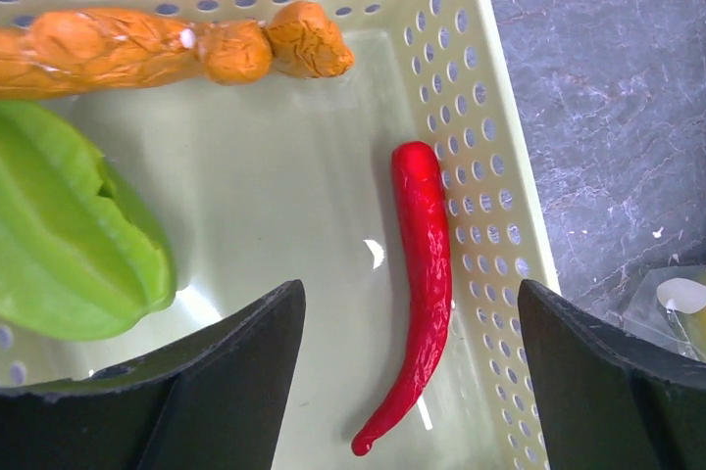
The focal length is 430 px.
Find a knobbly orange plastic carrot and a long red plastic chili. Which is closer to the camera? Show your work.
Knobbly orange plastic carrot: at (141, 44), depth ≈ 13.8 cm
Long red plastic chili: at (421, 255), depth ≈ 21.1 cm
Comparison: 13.8 < 21.1
Closer to the camera: knobbly orange plastic carrot
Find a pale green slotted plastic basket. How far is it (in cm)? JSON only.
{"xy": [484, 176], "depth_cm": 18.5}
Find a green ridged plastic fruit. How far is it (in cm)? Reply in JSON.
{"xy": [73, 235], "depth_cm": 13.9}
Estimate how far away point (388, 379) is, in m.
0.228
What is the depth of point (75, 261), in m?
0.138
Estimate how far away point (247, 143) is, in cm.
20.5
